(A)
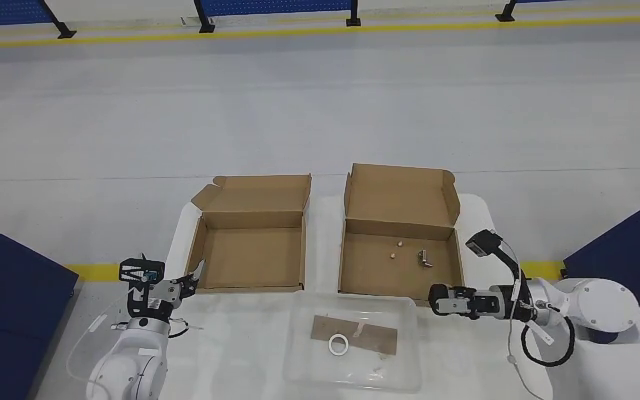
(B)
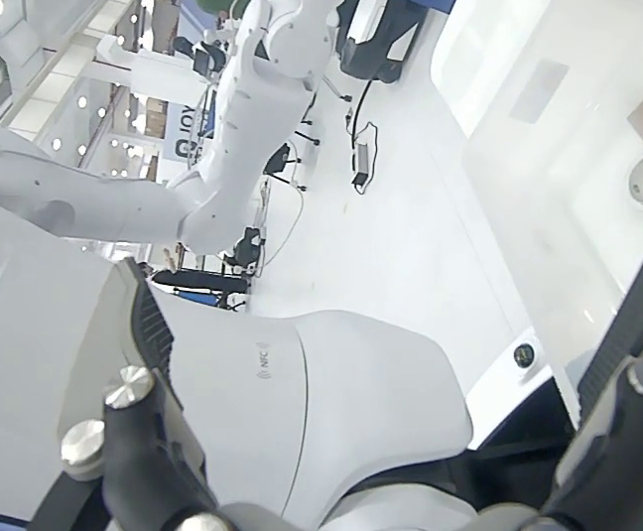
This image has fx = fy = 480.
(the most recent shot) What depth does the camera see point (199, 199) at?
671 mm.

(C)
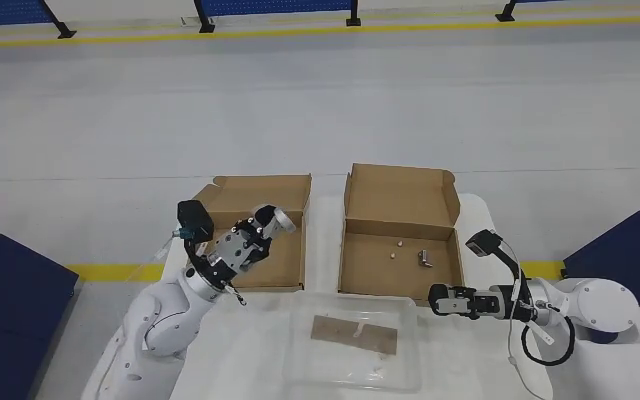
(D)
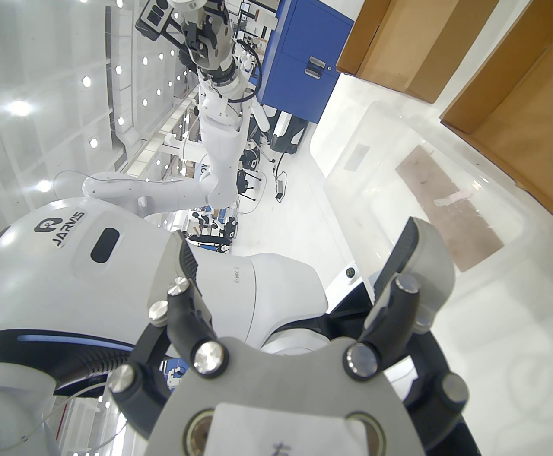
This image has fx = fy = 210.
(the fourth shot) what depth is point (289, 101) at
1237 mm.

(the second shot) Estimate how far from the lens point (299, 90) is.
570 mm.

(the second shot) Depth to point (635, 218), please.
351 mm.

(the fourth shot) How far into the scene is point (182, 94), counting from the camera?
5963 mm.

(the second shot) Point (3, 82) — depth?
4898 mm.

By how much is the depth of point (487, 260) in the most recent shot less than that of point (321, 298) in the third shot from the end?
2483 mm.

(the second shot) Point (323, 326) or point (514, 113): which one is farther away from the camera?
Point (323, 326).

